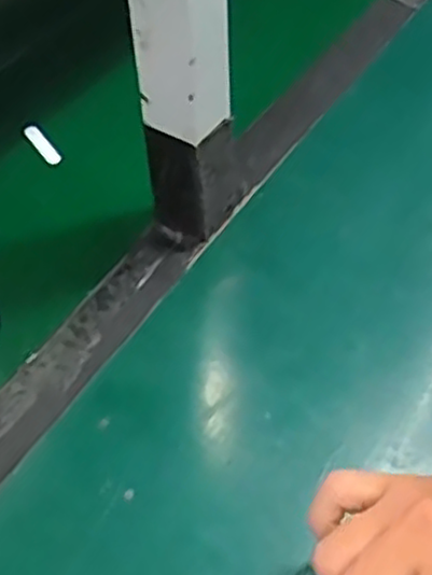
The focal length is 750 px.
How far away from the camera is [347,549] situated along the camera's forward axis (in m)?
0.330

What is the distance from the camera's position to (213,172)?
49.3 cm

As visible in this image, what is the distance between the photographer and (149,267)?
0.523 meters

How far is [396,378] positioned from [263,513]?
0.115 meters

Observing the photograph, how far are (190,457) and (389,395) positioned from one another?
12.4 cm

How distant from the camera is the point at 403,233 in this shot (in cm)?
54.9

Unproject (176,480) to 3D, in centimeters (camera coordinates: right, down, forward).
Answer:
(-2.1, 10.4, 43.0)

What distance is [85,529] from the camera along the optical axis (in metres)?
0.418

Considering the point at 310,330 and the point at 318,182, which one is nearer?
the point at 310,330

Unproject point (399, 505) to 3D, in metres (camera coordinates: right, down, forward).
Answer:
(0.079, 0.092, 0.331)

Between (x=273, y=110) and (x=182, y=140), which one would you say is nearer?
(x=182, y=140)

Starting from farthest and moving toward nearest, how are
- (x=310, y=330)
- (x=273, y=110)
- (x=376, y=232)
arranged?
(x=273, y=110)
(x=376, y=232)
(x=310, y=330)

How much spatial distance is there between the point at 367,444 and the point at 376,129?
279 millimetres

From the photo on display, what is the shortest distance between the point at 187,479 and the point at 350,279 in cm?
17.8

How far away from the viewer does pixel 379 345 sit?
48.0cm

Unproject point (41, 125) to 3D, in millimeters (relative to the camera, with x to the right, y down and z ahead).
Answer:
(-144, -135, 623)

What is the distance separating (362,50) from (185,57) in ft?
1.100

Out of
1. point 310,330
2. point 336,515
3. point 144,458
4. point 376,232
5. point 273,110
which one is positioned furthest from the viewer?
point 273,110

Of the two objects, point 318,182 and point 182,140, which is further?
point 318,182

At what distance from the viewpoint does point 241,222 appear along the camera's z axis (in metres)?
0.547

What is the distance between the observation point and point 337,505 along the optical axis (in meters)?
0.354

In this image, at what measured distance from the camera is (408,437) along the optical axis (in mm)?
444

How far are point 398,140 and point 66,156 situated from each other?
26.9 centimetres
